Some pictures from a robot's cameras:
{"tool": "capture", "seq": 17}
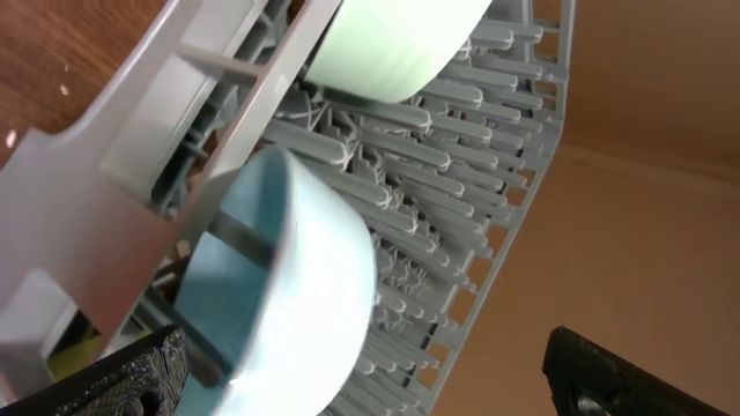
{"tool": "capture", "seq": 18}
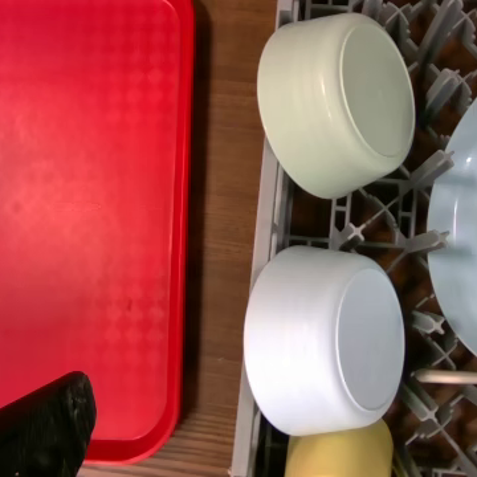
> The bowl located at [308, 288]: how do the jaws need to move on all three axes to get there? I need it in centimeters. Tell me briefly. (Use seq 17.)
Move 1.8cm to the left, 0.1cm up and 2.2cm forward.
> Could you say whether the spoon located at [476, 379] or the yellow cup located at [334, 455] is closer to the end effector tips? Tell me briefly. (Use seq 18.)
That's the yellow cup.
